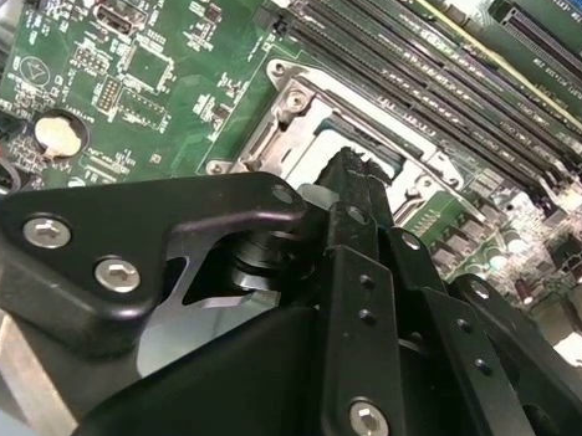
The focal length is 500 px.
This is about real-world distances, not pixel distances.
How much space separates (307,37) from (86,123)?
106mm

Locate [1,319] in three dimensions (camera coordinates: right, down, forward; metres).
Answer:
(-0.041, 0.014, 0.071)

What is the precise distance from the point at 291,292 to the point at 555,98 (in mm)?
154

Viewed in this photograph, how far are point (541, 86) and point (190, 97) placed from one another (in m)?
0.145

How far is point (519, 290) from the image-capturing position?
250 mm

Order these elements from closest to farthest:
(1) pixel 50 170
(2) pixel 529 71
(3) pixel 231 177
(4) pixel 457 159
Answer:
(3) pixel 231 177
(2) pixel 529 71
(4) pixel 457 159
(1) pixel 50 170

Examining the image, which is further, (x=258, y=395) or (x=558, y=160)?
(x=558, y=160)

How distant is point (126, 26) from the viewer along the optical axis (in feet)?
0.601

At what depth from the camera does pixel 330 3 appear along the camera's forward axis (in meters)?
0.181

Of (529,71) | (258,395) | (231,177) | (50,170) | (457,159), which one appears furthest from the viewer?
(50,170)

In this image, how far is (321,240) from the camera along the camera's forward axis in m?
0.113

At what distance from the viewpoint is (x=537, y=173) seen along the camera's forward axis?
0.213 m

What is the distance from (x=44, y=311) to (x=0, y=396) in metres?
0.022

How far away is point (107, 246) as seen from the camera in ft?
0.247

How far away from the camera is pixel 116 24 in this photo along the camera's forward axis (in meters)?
0.184

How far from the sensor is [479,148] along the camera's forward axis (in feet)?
0.682

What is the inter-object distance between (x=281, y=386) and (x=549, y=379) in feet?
0.184

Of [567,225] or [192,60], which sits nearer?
[192,60]

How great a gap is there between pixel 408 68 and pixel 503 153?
5.9cm

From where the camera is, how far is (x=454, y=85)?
195 millimetres

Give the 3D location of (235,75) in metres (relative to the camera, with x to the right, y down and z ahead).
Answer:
(-0.023, -0.059, 0.204)

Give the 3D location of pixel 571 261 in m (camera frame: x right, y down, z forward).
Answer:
(0.137, 0.021, 0.232)

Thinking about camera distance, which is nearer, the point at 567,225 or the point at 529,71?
the point at 529,71
